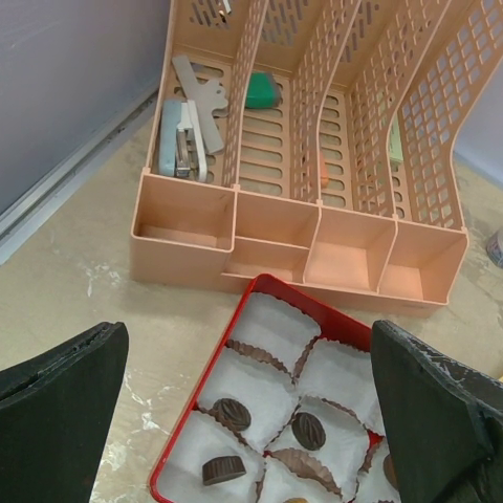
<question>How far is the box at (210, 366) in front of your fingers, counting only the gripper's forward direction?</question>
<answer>0.10 m</answer>
